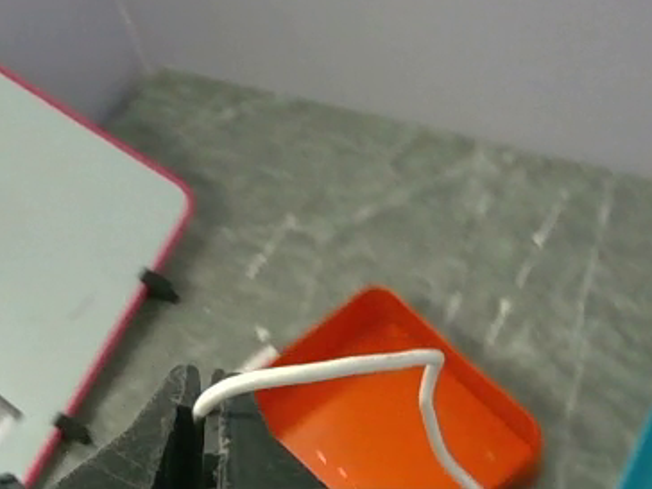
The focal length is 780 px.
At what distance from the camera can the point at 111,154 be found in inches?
28.25

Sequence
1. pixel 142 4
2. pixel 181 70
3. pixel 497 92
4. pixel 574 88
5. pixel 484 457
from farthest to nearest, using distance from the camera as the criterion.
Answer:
pixel 181 70 > pixel 142 4 > pixel 497 92 > pixel 574 88 > pixel 484 457

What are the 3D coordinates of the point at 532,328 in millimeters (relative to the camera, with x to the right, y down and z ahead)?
(163, 68, 642)

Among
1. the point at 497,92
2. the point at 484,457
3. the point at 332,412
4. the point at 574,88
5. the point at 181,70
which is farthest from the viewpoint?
the point at 181,70

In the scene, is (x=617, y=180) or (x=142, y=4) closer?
(x=617, y=180)

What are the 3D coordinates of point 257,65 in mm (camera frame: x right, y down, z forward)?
(-78, -194, 858)

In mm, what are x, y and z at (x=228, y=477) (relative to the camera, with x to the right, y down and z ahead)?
(-11, 27, 87)

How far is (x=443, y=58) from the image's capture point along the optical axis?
2.368ft

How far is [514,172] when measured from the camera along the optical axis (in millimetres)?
740

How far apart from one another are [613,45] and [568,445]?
0.997 feet

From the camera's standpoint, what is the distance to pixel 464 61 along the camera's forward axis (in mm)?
713

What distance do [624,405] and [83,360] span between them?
0.437 m

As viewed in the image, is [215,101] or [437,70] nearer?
[437,70]

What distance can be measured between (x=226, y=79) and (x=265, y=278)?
0.958ft

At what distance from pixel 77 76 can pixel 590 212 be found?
1.848 ft

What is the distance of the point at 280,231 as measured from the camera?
754 mm

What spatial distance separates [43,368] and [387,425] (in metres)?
0.296

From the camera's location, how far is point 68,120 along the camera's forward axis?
0.709m

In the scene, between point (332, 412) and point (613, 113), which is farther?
point (613, 113)

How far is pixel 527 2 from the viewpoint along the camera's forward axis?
2.082ft

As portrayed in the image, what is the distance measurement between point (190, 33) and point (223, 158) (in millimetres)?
159

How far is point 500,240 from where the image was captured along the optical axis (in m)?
0.699

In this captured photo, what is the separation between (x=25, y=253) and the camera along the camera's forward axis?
66.5 centimetres
